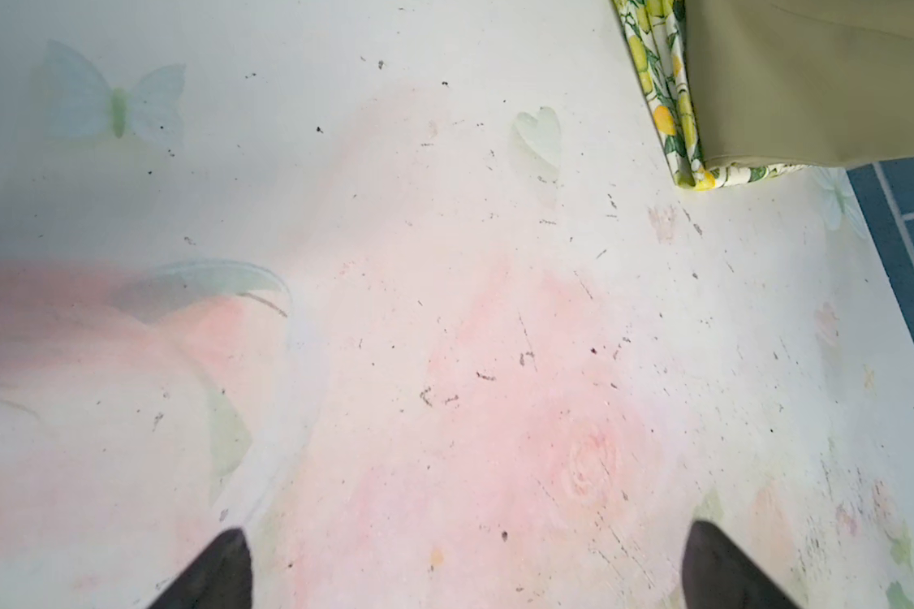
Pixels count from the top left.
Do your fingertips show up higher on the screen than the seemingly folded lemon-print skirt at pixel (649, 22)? No.
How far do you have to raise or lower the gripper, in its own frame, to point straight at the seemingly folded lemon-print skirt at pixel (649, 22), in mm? Up: 36 millimetres.
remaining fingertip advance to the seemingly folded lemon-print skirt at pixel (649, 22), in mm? Approximately 333 millimetres.
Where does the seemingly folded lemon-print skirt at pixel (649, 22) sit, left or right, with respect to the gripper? Right.
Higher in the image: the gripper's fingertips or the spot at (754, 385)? The spot at (754, 385).
